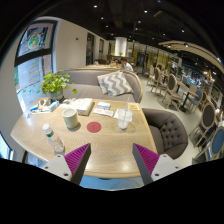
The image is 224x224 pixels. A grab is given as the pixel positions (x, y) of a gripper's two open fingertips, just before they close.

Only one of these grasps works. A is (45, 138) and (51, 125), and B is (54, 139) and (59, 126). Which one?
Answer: A

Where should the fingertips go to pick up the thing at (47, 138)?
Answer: [[43, 135], [54, 128]]

